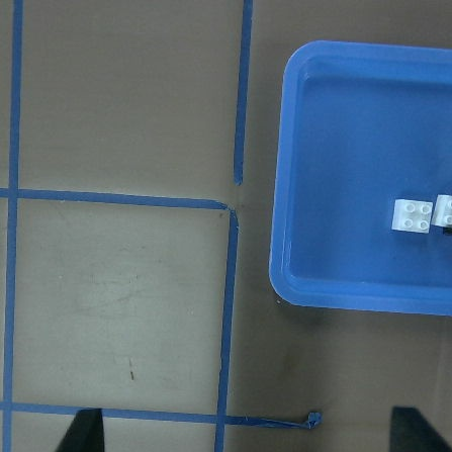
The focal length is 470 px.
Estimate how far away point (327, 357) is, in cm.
51.9
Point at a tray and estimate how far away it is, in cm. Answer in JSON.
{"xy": [384, 123], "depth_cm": 49.7}
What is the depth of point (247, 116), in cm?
49.9
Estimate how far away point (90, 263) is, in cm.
51.3
